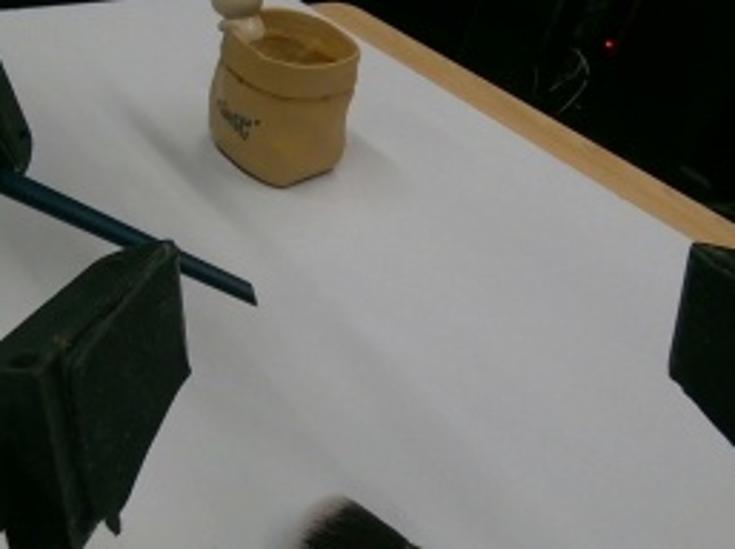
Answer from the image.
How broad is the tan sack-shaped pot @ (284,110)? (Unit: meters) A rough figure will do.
approx. 0.08 meters
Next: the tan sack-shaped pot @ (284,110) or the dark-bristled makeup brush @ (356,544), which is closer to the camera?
the dark-bristled makeup brush
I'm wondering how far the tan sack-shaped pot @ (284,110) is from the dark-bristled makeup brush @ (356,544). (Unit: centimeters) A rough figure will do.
approx. 22 centimeters
